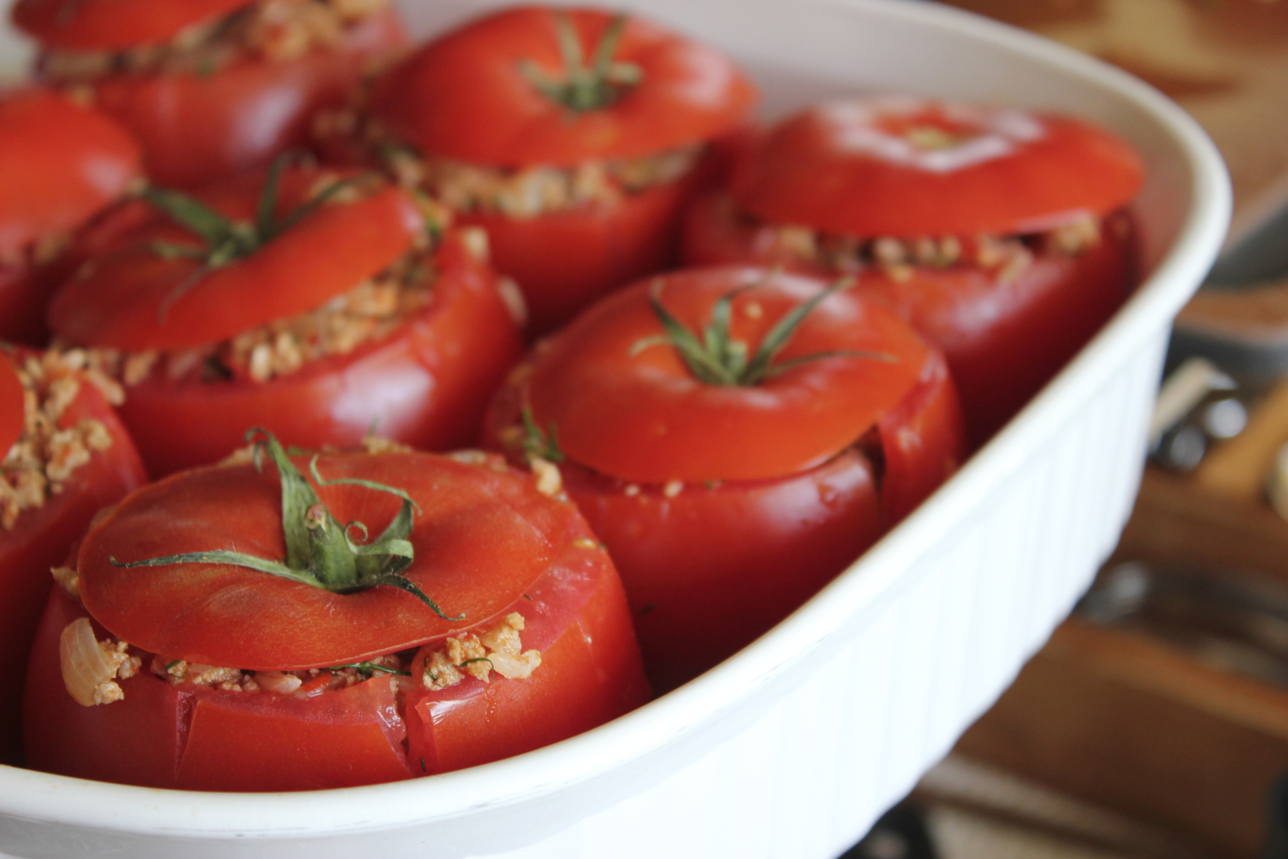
> Give me the depth of the tomato cap with stem @ x=706, y=417.
1: 10.7 in 2: 5.4 in
1
> What's the sliced onion piece @ x=85, y=665's width, in inches?
0.3 in
> Estimate the true distance between the sliced onion piece @ x=85, y=665 and the tomato lid @ x=295, y=616.
1: 0.3 in 2: 0.7 in 3: 1.2 in 4: 0.4 in
3
> The tomato cap with stem @ x=706, y=417 — real length?
1: 2.4 in 2: 3.8 in
1
> Give the true size of the tomato lid @ x=295, y=616 along its longest axis.
1: 2.6 in 2: 1.2 in
1
> I'm curious how long the red tomato @ x=331, y=629 is.
1: 3.0 in 2: 4.7 in 3: 1.9 in
1
> Give me the longest visible dimension of the sliced onion piece @ x=85, y=665. Answer in inches.
0.4 in
> How far does the sliced onion piece @ x=85, y=665 lie from the point of view of this shot?
1: 6.2 in 2: 9.3 in
2
